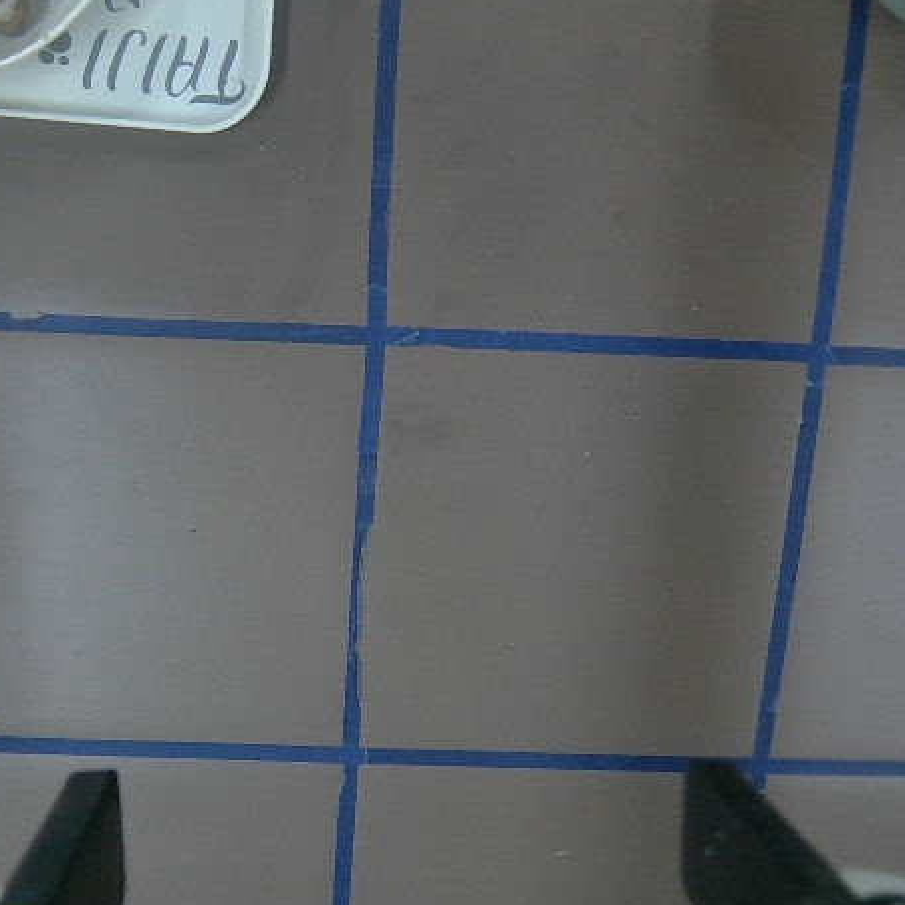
- Looking down the gripper's axis, how far ahead of the tips is the bread at (x=2, y=16)? Reply in plain English.
- The fingertips would draw even with the bread at (x=2, y=16) after a forward move of 30.9 cm.
- In the gripper's frame of reference, is the bread at (x=2, y=16) up or down from the jaws' axis, and how much? Reply in plain English.
- In tool coordinates, the vertical delta from the gripper's pointing axis to the bread at (x=2, y=16) is 23.4 cm up.
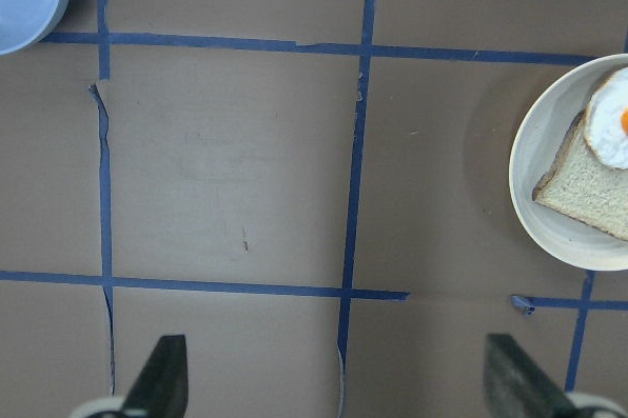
- Looking down the gripper's axis, how far ahead of the tips is the plate at (x=572, y=242)? Reply in plain English.
- The fingertips would draw even with the plate at (x=572, y=242) after a forward move of 31.0 cm.
- In the gripper's frame of reference, is the bread at (x=584, y=190) up or down from the jaws' axis, and how much? Reply in plain English.
- In tool coordinates, the vertical delta from the gripper's pointing axis to the bread at (x=584, y=190) is 0.7 cm up.
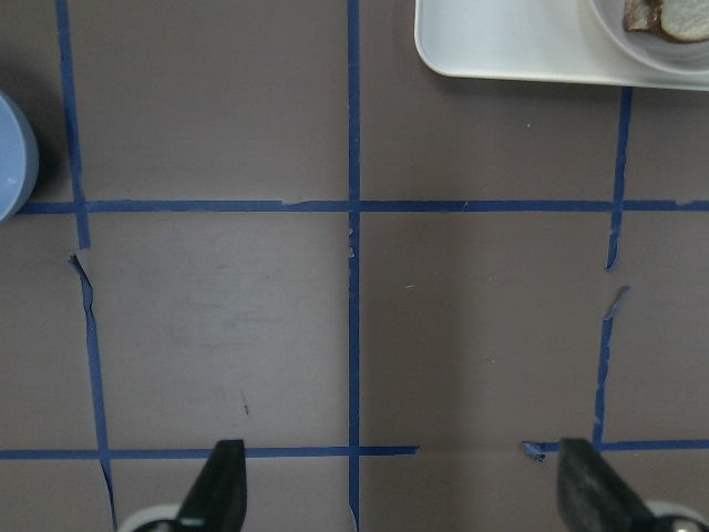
- Looking down the gripper's axis, how far ahead of the tips is the bread at (x=678, y=21)? Reply in plain English.
- The fingertips would draw even with the bread at (x=678, y=21) after a forward move of 27.5 cm.
- In the gripper's frame of reference, is the bread at (x=678, y=21) up or down from the jaws' axis, and how much? Reply in plain English.
- In tool coordinates, the vertical delta from the gripper's pointing axis to the bread at (x=678, y=21) is 22.4 cm up.
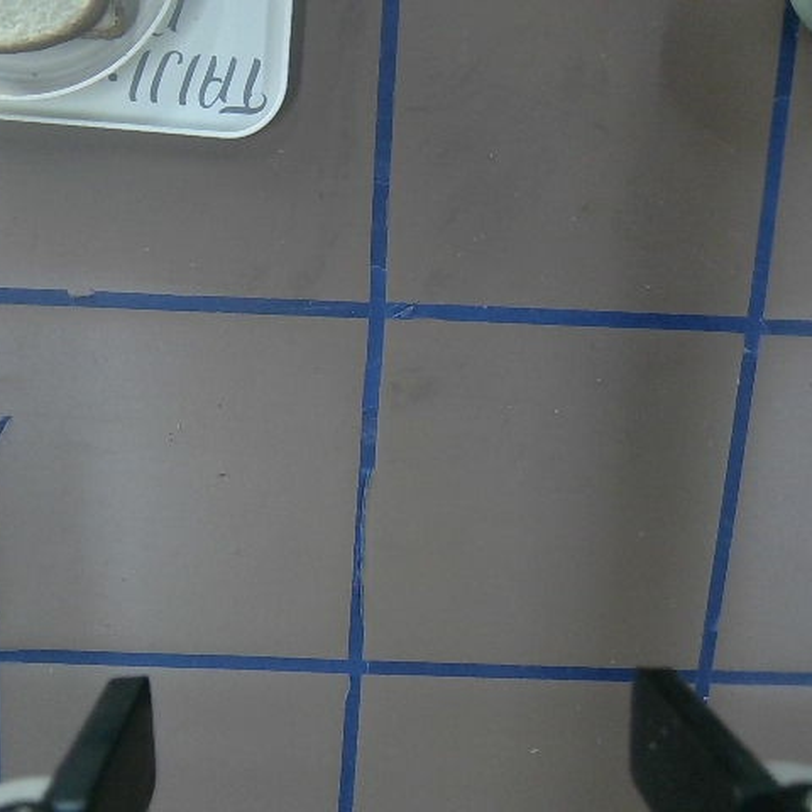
- Looking down the gripper's axis, how far ahead of the tips is the plate at (x=63, y=68)? Reply in plain English.
- The fingertips would draw even with the plate at (x=63, y=68) after a forward move of 32.3 cm.
- In the gripper's frame of reference, is the plate at (x=63, y=68) up or down from the jaws' axis, and how much? Reply in plain English.
- In tool coordinates, the vertical delta from the gripper's pointing axis to the plate at (x=63, y=68) is 22.0 cm up.
